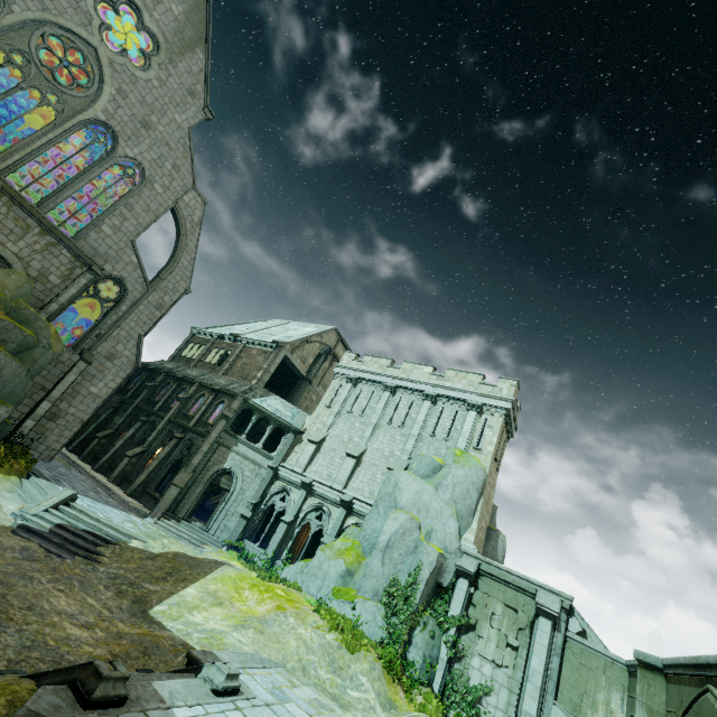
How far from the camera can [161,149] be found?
24.6 meters

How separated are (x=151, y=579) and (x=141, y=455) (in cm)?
1500

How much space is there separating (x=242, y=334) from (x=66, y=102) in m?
19.0

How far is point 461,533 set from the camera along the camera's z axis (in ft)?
61.4

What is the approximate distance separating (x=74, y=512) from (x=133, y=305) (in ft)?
46.9

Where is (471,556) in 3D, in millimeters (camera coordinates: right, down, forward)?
(5530, 9713, 17609)

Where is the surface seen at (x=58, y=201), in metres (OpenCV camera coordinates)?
(-17.10, -8.98, 20.45)

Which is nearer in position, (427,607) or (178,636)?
(178,636)

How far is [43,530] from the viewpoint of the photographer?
13344 millimetres

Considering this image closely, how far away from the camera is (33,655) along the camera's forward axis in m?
7.20

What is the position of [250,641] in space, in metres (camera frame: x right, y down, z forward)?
(-3.31, 8.65, 10.96)

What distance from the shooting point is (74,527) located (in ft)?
47.0

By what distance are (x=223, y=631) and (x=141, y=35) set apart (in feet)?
122

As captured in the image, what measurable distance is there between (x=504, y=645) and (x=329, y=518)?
35.2ft

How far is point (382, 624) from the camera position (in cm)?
1539

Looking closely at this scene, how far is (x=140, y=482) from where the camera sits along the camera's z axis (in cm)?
2359

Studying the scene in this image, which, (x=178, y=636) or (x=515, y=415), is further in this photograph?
(x=515, y=415)

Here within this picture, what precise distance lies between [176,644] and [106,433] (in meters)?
24.1

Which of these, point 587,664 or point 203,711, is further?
point 587,664

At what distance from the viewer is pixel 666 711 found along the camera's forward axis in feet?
30.3

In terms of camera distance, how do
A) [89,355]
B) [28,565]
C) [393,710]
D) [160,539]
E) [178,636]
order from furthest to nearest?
[89,355]
[160,539]
[393,710]
[28,565]
[178,636]

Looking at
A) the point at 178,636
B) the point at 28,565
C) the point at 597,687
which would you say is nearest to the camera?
the point at 178,636

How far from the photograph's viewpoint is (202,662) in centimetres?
837
